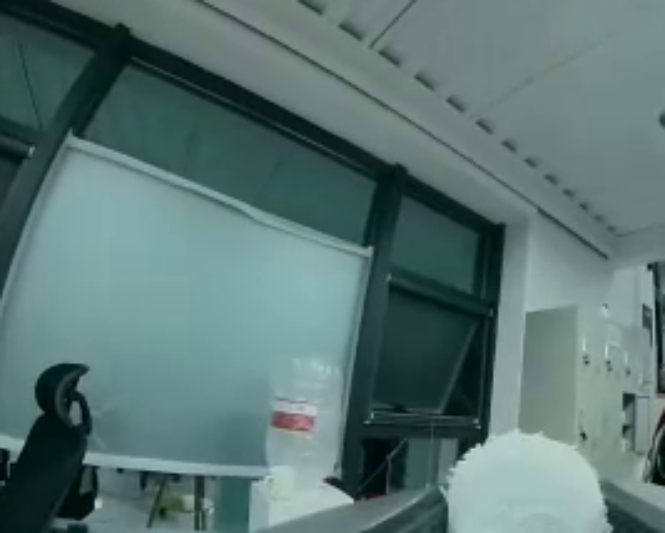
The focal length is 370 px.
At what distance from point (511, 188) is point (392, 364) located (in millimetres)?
1416

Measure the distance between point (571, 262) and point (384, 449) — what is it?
1998 mm

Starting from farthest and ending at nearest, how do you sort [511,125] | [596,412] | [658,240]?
[658,240] > [511,125] > [596,412]

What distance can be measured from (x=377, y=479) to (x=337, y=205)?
1.745 meters

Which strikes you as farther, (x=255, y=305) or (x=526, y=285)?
(x=526, y=285)

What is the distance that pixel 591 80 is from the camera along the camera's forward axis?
1543mm

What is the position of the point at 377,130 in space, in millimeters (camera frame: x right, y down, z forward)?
(210, -744, 2088)

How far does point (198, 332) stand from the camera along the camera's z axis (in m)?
1.774

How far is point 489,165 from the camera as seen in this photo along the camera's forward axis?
224.0 centimetres

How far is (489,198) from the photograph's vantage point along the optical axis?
2.364m

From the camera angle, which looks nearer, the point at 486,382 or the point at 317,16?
the point at 317,16

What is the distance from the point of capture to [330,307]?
2.049 metres

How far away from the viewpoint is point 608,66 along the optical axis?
1421mm

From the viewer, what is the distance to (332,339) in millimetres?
2019

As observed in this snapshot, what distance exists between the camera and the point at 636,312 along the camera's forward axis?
9.682 ft

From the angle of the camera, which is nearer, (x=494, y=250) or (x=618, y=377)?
(x=618, y=377)

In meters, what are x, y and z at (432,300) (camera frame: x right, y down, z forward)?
(0.583, 0.200, 2.241)

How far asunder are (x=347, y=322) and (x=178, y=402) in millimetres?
895

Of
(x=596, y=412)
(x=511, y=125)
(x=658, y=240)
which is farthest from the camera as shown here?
(x=658, y=240)

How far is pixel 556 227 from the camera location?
2525 millimetres

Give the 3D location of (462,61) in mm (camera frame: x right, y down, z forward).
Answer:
(581, -1089, 1801)

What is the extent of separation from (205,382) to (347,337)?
0.726m

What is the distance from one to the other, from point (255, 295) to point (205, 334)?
0.288 metres
